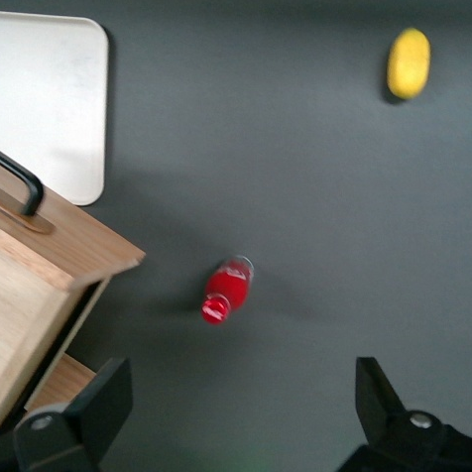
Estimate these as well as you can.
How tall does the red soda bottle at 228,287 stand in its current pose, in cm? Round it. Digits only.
18
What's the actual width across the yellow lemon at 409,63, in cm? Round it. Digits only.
5
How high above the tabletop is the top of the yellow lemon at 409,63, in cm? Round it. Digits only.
5
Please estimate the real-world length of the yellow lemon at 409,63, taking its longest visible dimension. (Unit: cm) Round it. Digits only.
9
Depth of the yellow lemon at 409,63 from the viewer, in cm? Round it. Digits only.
49
